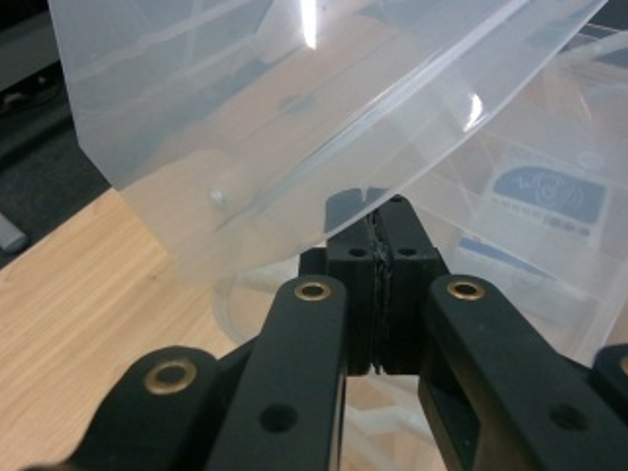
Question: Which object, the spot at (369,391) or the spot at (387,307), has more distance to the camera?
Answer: the spot at (369,391)

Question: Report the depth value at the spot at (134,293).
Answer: 355 millimeters

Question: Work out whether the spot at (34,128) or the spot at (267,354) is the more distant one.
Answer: the spot at (34,128)

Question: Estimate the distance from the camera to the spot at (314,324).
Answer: 69 millimeters

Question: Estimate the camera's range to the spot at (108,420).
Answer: 53 millimeters

